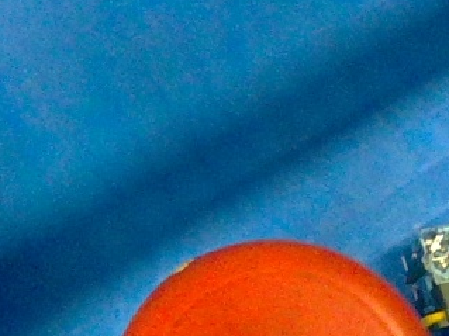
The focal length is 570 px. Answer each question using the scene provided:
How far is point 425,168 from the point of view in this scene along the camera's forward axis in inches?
10.45

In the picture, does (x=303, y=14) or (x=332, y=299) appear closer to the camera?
(x=332, y=299)

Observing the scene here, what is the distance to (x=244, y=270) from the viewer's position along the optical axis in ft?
0.216

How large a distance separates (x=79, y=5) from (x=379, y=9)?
0.151m

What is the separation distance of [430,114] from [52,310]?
0.199 m

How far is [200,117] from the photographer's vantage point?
27.7 centimetres

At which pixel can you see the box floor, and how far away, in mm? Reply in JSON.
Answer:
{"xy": [184, 122], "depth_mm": 276}

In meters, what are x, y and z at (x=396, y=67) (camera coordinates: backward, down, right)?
(-0.290, -0.050, 0.086)

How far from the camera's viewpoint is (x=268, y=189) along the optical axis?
0.268 m

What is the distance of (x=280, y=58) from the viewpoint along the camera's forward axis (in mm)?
290

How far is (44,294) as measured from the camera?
0.246 m

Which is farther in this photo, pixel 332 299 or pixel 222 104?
pixel 222 104

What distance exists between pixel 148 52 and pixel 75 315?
131mm

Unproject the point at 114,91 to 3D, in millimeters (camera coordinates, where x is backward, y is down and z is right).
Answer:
(-279, -36, -53)

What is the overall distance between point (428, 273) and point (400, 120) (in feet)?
0.289

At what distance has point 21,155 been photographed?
26.7 centimetres

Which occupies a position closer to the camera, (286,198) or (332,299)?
(332,299)

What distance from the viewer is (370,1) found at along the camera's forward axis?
301mm
